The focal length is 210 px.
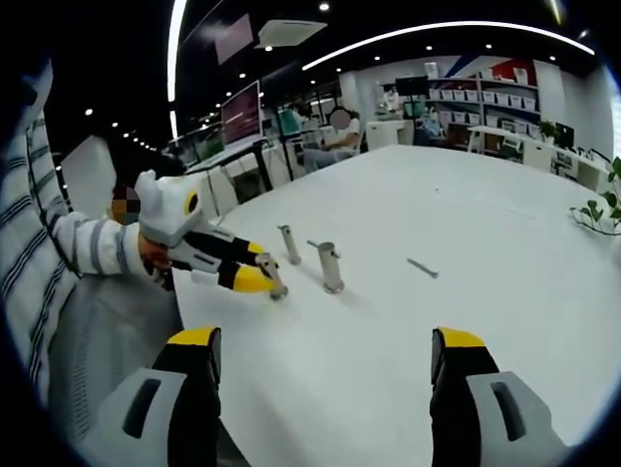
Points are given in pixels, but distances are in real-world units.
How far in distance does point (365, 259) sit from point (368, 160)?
648 mm

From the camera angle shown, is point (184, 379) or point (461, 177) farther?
point (461, 177)

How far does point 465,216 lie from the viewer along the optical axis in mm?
329

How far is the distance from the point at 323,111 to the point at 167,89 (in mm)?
4054

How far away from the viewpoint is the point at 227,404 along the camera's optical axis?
0.479 ft

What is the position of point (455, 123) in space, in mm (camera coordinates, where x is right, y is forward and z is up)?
(3292, 3514, 2577)

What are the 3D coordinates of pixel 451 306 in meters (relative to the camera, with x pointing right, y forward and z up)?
(0.158, 0.189, -0.083)

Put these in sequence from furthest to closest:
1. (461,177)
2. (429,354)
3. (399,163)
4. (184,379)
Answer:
(399,163), (461,177), (429,354), (184,379)

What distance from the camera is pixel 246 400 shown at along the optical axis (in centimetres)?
15.1

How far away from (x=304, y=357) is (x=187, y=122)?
19.047 feet

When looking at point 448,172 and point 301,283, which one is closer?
point 301,283

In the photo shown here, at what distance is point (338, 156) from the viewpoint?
214.4cm

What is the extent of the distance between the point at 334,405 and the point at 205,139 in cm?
574.7

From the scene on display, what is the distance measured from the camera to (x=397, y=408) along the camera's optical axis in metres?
0.12

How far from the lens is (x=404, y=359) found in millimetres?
158

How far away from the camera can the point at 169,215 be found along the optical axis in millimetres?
186

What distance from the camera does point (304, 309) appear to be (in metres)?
0.24

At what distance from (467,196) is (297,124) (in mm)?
1747

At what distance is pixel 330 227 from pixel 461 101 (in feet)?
17.09

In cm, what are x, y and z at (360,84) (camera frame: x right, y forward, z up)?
(132.8, 466.0, 415.0)

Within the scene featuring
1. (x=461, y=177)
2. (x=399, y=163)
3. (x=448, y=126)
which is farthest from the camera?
(x=448, y=126)

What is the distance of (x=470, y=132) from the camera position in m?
3.29

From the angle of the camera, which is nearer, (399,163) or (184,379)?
(184,379)
